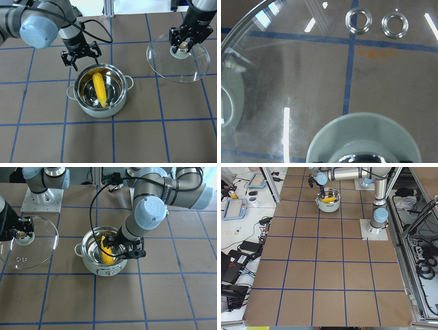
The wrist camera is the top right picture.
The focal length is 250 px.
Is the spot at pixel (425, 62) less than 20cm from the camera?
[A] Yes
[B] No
B
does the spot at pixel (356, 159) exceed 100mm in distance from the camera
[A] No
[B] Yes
B
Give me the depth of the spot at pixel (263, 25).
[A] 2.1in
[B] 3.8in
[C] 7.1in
C
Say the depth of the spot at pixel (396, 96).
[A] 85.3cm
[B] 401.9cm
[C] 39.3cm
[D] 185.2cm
C
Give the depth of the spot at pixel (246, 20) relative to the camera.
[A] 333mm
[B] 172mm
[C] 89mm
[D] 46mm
B
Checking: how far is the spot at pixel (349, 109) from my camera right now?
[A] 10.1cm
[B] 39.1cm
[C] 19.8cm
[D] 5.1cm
B
